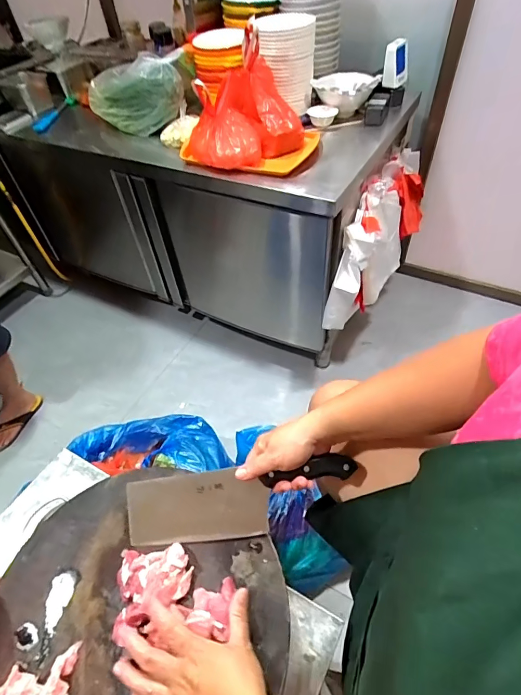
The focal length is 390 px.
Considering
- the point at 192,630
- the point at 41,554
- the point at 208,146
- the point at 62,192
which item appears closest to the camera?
the point at 192,630

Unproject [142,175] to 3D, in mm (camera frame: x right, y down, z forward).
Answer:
(-368, -537, 1210)

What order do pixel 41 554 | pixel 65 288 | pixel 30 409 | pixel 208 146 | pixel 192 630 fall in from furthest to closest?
1. pixel 65 288
2. pixel 30 409
3. pixel 208 146
4. pixel 41 554
5. pixel 192 630

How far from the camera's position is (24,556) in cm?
48.5

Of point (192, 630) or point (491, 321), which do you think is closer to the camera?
point (192, 630)

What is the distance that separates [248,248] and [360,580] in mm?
989

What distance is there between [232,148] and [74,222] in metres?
1.140

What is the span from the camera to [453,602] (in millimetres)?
192

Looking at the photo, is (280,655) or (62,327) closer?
(280,655)

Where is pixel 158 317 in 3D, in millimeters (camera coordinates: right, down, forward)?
(-515, -153, 1950)

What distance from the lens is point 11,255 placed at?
1841 mm

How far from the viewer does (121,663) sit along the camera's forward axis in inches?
15.53

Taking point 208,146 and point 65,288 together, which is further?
point 65,288

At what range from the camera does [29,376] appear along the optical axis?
5.234ft

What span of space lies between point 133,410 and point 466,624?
4.993ft

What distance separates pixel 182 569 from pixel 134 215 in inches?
48.69

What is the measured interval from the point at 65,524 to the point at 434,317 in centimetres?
167.9

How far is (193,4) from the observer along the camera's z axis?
49.39 inches

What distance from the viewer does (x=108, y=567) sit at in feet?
1.539

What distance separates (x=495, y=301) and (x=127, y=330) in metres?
1.677

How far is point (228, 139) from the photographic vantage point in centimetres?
101.4

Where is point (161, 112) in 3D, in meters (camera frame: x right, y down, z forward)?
(-0.311, -0.737, 1.215)

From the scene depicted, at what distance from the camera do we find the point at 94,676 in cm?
40.4
